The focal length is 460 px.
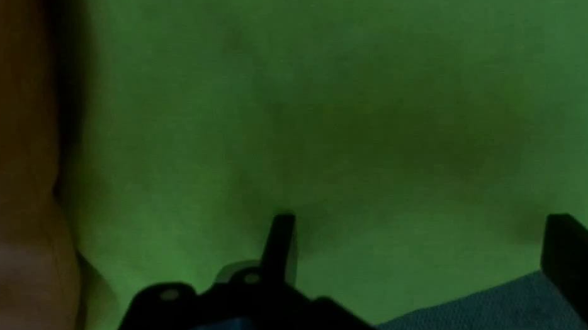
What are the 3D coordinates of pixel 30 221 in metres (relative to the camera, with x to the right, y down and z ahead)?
(-0.081, 0.018, 0.150)

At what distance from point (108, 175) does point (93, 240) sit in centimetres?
2.8

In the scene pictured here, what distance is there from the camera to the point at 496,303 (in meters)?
0.276

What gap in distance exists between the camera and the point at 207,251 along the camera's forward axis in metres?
0.168

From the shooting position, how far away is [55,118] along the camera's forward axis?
149 mm

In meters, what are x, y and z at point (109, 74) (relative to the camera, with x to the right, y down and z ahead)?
(-0.054, -0.027, 0.142)

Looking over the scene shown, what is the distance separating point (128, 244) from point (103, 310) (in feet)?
0.122

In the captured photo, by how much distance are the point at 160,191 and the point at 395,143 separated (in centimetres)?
8.0

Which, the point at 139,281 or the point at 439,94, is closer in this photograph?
the point at 439,94

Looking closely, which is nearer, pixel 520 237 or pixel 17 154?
pixel 17 154

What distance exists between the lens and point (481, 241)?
0.555 ft

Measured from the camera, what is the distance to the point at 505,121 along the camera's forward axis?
0.147 m

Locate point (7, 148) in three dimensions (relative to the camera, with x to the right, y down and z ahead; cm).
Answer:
(-7.9, -0.4, 13.6)

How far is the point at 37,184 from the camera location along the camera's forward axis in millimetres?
148

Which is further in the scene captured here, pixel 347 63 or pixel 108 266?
pixel 108 266

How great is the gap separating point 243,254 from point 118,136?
0.191 feet

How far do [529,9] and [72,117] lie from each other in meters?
0.144

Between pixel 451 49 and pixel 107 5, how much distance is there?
0.099 metres

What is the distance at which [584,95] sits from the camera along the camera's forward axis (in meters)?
0.144

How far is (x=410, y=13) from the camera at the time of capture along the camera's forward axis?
0.434ft

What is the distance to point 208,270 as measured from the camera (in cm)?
17.2
